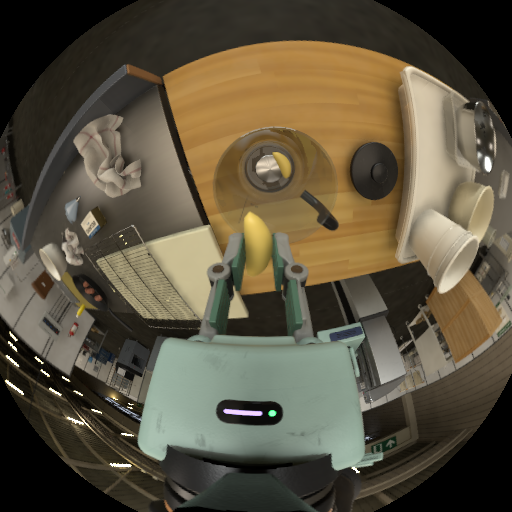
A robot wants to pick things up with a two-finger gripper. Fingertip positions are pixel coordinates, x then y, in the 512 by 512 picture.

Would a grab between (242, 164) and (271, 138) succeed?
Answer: No

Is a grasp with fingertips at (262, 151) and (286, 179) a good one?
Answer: Yes

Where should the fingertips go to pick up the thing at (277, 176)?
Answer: [[252, 176], [291, 159]]

